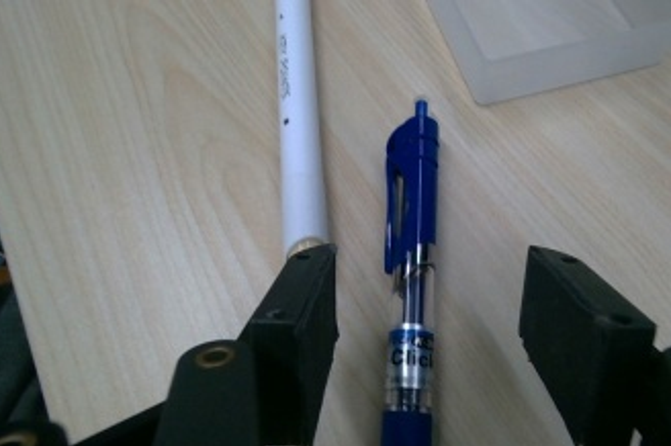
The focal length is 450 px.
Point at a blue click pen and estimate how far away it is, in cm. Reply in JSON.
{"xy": [410, 307], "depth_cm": 11.4}
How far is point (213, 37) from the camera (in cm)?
17.0
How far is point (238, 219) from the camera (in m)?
0.136
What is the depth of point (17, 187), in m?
0.144
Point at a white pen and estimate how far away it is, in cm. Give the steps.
Location: (297, 123)
Edge pixels: (280, 127), (317, 126)
Size in the image = √((317 − 280)² + (127 − 126)²) = 37 px
Real size ≈ 1.1 cm
Depth = focal length × real size / size in the image = 450 × 1.1 / 37 = 13.4 cm
